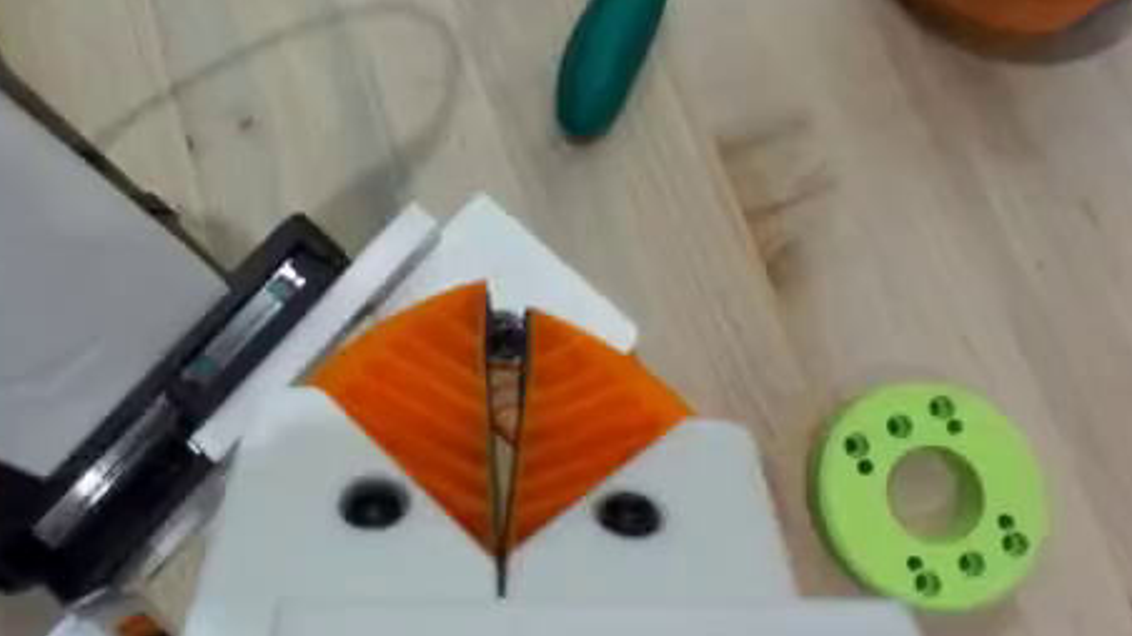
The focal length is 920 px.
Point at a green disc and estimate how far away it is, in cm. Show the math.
Pixel: (957, 569)
Opposite edges: (815, 497), (1045, 497)
Apparent size = 1045 - 815 = 230 px
Physical size ≈ 9.0 cm
Distance from the camera = focal length · physical size / apparent size = 920 · 9.0 / 230 = 36.0 cm
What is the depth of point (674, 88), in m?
0.42
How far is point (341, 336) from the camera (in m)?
0.21
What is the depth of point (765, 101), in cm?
42.1
